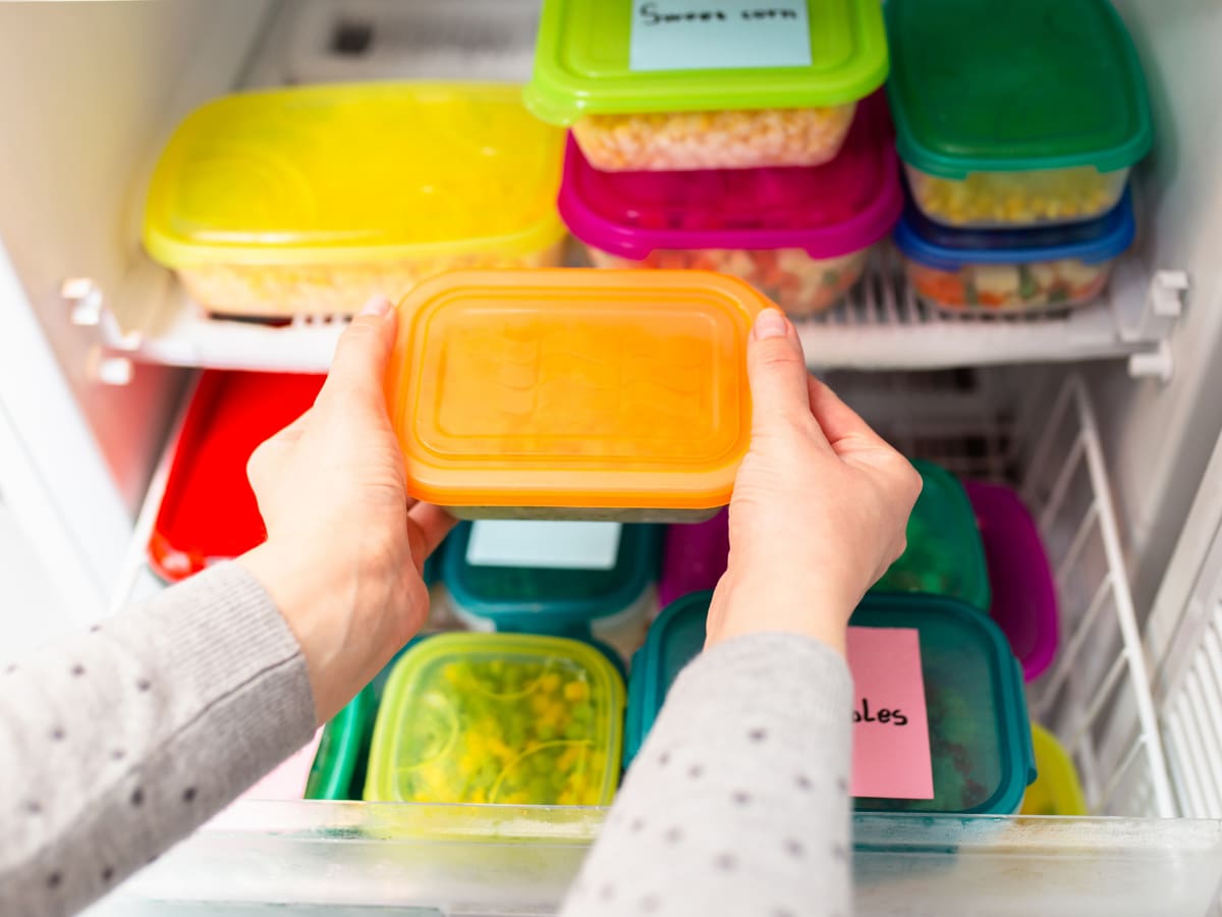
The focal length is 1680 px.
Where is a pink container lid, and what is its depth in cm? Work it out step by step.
Pixel: (744, 201)
Edge pixels: (561, 215), (898, 185)
Span in the image = √((898 - 561)² + (215 - 185)²) = 338 px
True span ≈ 16.0 cm
Distance = focal length · true span / span in the image = 1680 · 16.0 / 338 = 79.5 cm
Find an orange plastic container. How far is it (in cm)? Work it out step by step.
Pixel: (573, 393)
Edge pixels: (386, 393), (745, 390)
Span in the image = √((745 - 386)² + (393 - 390)²) = 359 px
True span ≈ 15.4 cm
Distance = focal length · true span / span in the image = 1680 · 15.4 / 359 = 72.1 cm
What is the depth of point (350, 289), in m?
0.83
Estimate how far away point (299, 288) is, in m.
0.83
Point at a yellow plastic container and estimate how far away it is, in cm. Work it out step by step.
Pixel: (353, 194)
Edge pixels: (145, 219), (558, 167)
Span in the image = √((558 - 145)² + (219 - 167)²) = 416 px
True span ≈ 20.8 cm
Distance = focal length · true span / span in the image = 1680 · 20.8 / 416 = 84.0 cm
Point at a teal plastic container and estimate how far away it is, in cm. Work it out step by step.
Pixel: (951, 695)
Edge pixels: (640, 650), (1028, 723)
Span in the image = √((1028 - 640)² + (723 - 650)²) = 395 px
True span ≈ 18.2 cm
Distance = focal length · true span / span in the image = 1680 · 18.2 / 395 = 77.4 cm
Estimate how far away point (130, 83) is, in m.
0.83
